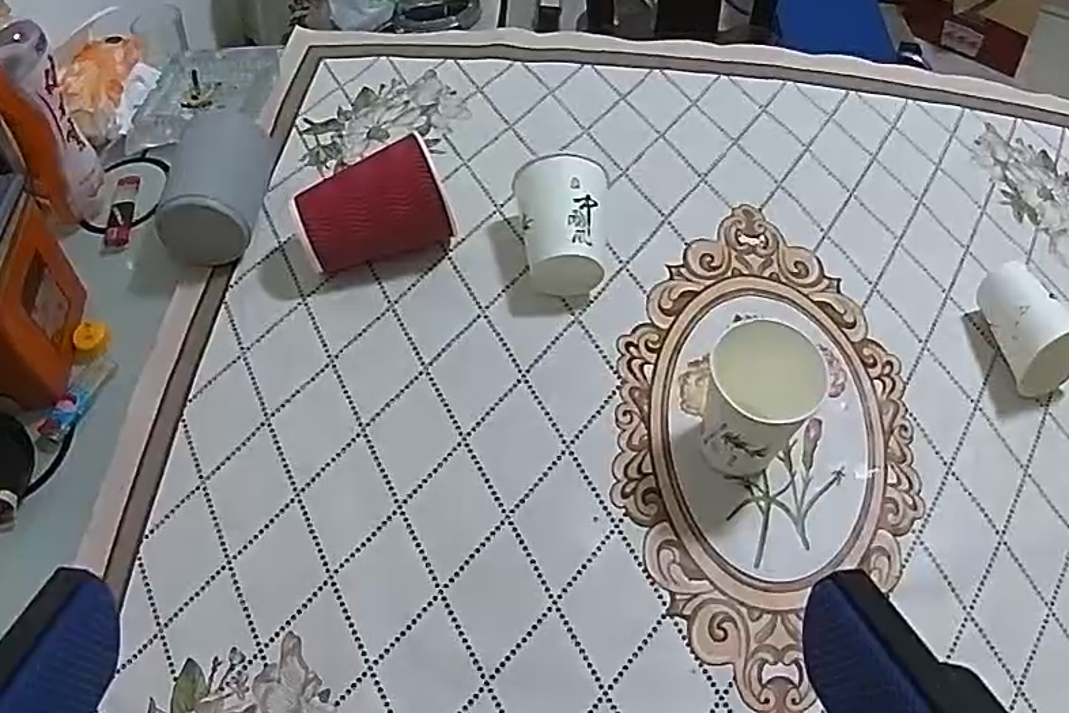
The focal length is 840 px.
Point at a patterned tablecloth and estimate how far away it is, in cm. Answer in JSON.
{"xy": [450, 497], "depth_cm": 51.1}
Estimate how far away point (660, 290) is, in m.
0.599
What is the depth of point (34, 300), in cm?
54.4
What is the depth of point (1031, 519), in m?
0.461
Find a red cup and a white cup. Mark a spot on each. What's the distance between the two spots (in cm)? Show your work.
Red cup: at (371, 222), depth: about 58.6 cm
White cup: at (763, 402), depth: about 44.0 cm
Gap in the image plane: about 25.7 cm
Depth gap = 58.6 - 44.0 = 14.6 cm
Total distance = sqrt(gap in the image plane^2 + depth gap^2) = sqrt(25.7^2 + 14.6^2) = 29.6 cm
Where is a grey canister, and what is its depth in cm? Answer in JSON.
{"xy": [215, 184], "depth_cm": 60.1}
